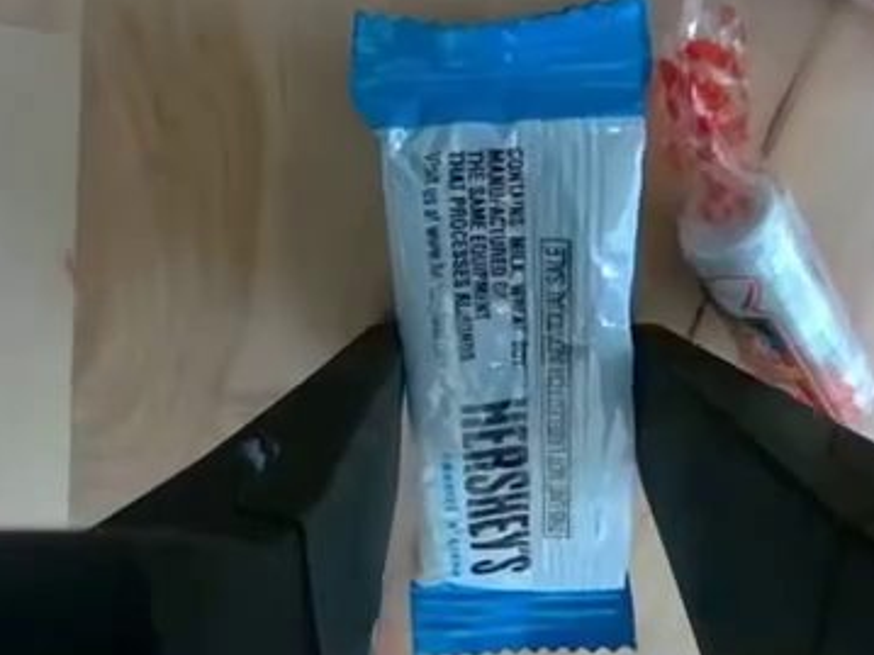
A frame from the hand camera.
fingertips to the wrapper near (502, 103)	4.4 cm.
